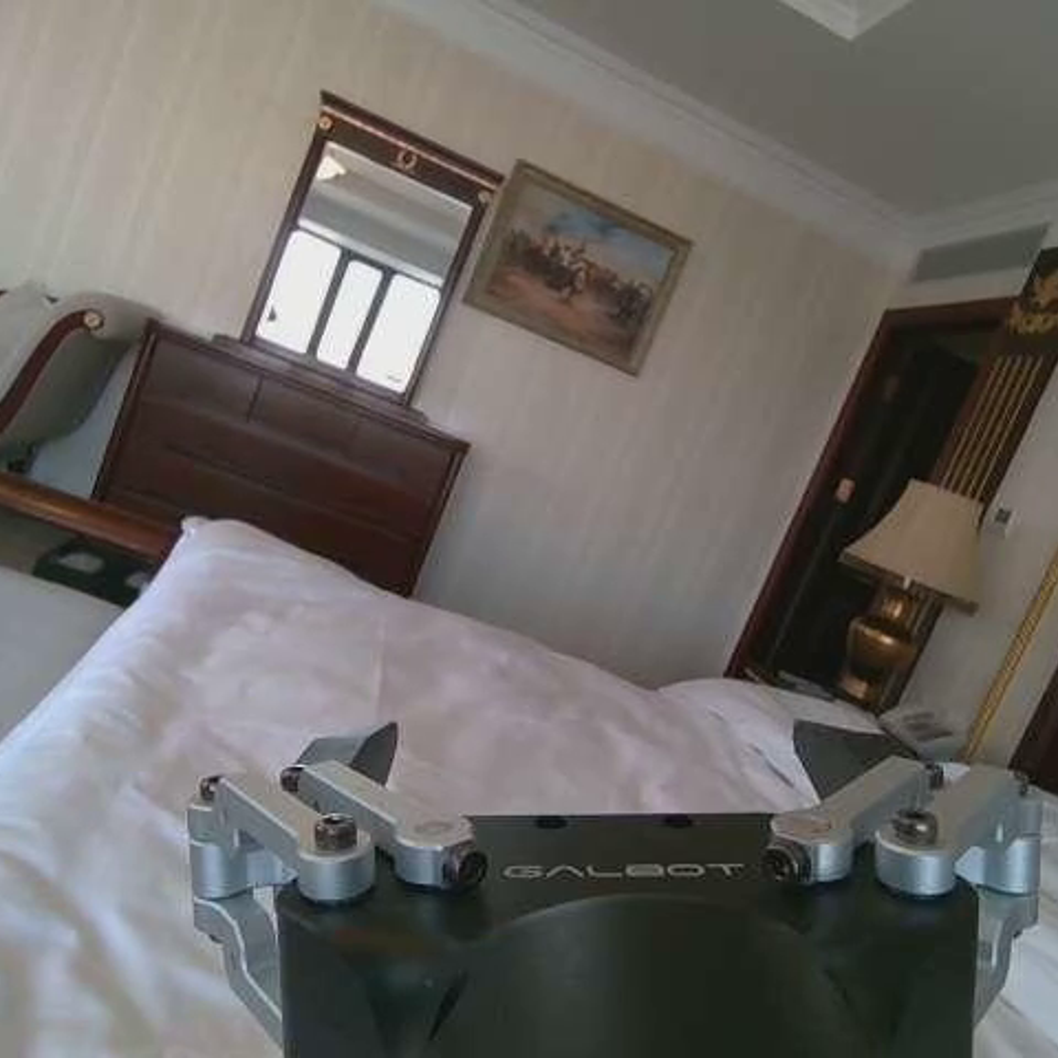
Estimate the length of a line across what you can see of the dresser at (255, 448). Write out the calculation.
Actual span ≈ 111.2 cm
Edge pixels: (122, 407), (442, 507)
Span in pixels = √((442 − 122)² + (507 − 407)²) = 335 px
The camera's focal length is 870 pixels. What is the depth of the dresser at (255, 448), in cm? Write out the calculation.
Depth = focal length × actual span / span in pixels = 870 × 111.2 / 335 = 288.8 cm
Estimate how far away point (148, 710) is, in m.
0.865
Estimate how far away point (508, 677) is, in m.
1.422
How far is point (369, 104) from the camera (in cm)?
326.1
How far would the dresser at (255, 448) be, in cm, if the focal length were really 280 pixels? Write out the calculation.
Depth = focal length × actual span / span in pixels = 280 × 111.2 / 335 = 92.9 cm
